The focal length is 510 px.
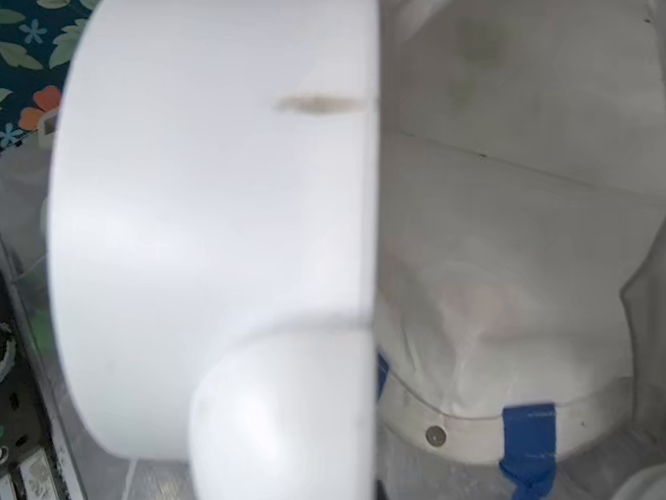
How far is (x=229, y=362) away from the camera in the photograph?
0.06 meters

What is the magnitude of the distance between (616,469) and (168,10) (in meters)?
0.40

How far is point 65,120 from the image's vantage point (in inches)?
2.67

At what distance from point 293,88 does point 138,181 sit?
23 millimetres

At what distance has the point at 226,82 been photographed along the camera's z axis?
0.227 feet

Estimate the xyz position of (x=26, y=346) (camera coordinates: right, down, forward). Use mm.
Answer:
(-291, 84, 484)

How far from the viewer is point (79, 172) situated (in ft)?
0.21

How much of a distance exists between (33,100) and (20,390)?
0.38 meters

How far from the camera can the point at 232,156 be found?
2.58 inches

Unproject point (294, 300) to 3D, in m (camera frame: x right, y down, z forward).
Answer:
(-0.005, 0.006, 0.063)

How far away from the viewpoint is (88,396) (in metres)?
0.07

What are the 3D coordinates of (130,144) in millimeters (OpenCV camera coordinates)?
(-27, -13, 66)

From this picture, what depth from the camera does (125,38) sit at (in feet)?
0.24

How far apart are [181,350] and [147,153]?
2.4 centimetres

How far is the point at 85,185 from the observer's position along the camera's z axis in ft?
0.21

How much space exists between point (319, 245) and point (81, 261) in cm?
3.0

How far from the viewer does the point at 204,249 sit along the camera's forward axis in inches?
2.50
